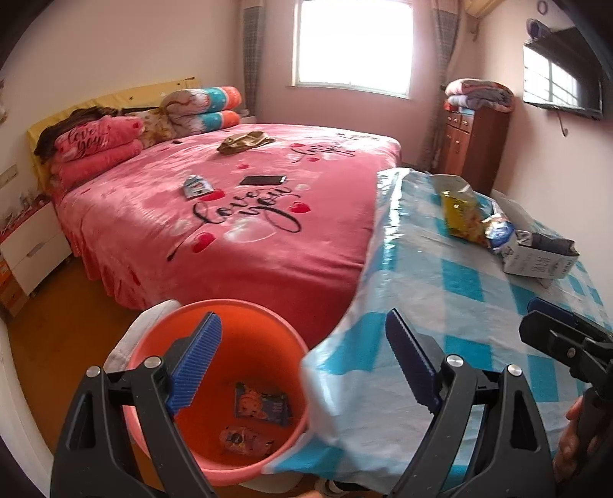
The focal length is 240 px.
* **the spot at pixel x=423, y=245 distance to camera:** 0.26 metres.
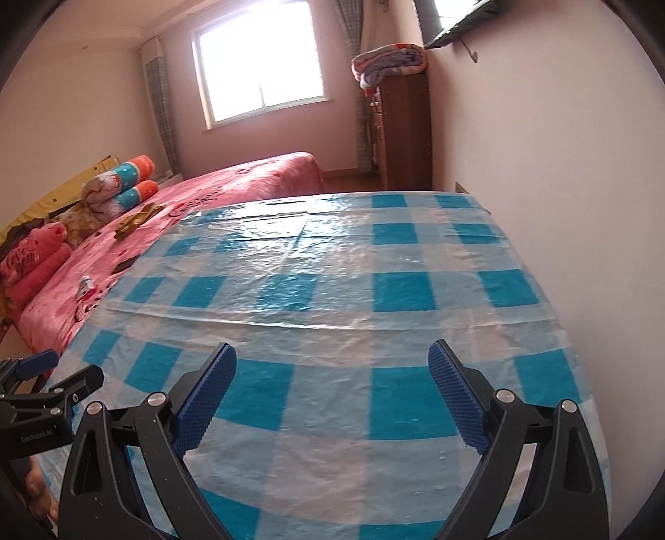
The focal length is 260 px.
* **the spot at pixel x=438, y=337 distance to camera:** 0.19 metres.
